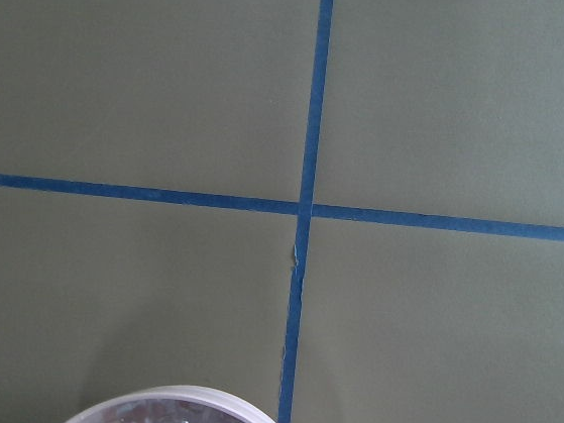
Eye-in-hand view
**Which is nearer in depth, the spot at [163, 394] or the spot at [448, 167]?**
The spot at [163, 394]

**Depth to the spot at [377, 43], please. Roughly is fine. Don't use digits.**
Thirty-six centimetres

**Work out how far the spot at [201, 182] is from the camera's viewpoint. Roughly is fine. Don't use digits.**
Thirty-seven centimetres

